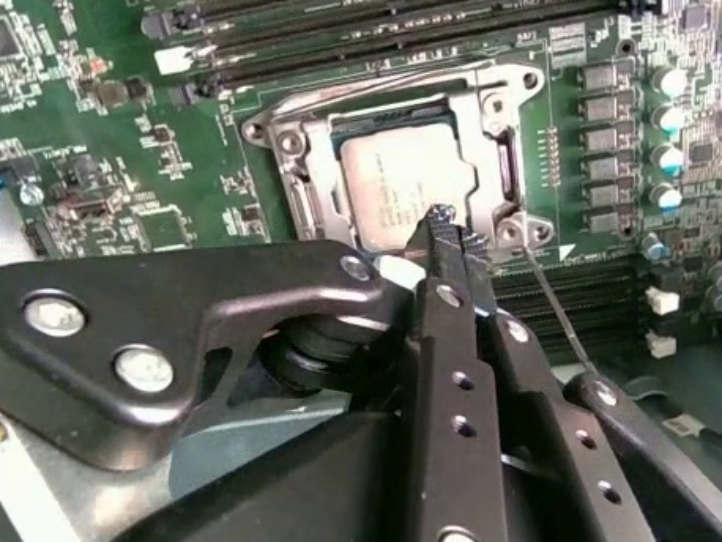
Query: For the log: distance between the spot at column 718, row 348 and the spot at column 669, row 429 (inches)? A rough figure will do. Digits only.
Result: 2
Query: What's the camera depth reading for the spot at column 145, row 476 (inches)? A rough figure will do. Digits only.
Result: 3
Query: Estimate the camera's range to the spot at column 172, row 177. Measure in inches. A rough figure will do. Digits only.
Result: 9
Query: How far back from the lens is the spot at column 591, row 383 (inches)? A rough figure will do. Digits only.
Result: 4
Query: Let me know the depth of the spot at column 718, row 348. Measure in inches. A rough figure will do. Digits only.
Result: 10
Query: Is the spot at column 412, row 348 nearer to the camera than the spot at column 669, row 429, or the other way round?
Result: spot at column 412, row 348
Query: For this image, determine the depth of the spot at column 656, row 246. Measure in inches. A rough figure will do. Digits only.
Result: 9
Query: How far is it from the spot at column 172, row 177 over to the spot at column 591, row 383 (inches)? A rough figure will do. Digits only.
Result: 7
